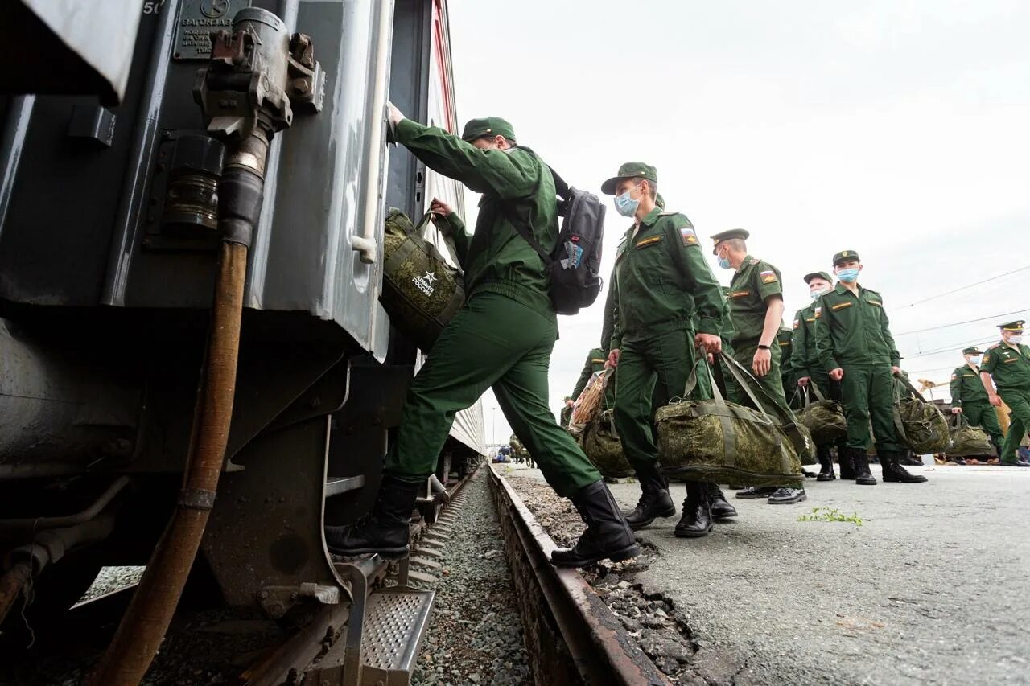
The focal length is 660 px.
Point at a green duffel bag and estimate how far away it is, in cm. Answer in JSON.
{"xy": [731, 437], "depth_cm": 281.9}
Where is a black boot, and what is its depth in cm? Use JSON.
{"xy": [378, 524], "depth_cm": 209.2}
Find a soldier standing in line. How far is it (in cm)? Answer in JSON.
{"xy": [483, 348], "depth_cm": 219.1}
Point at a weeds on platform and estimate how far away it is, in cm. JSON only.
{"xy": [830, 516], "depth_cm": 352.2}
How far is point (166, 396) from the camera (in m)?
1.621
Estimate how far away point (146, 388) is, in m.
1.610
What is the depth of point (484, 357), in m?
2.198
